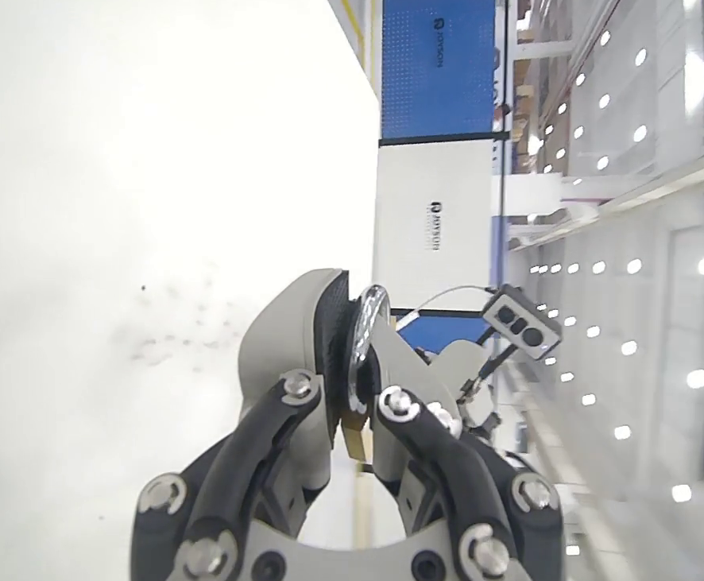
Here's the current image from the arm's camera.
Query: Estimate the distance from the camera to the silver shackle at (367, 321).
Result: The distance between the lens and the silver shackle at (367, 321) is 0.113 m.
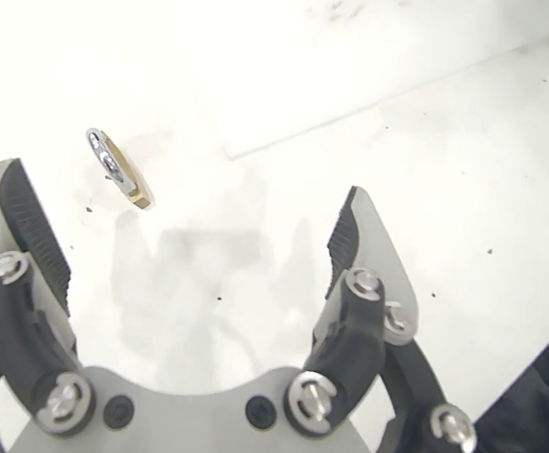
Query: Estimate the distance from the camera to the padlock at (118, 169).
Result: The distance between the lens and the padlock at (118, 169) is 0.148 m.
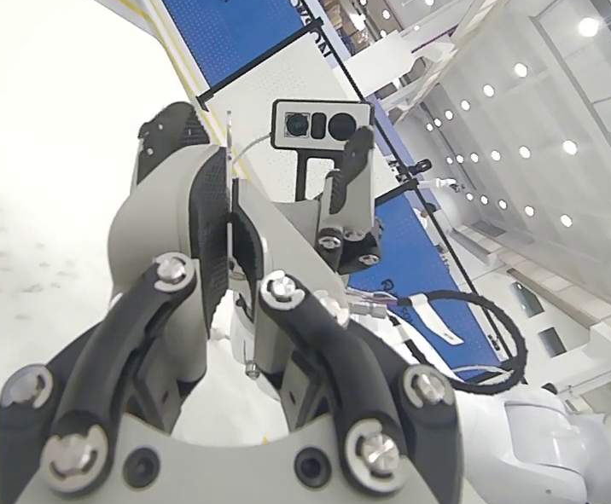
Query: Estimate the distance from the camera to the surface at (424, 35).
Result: The distance between the lens and the surface at (424, 35) is 4.971 m.
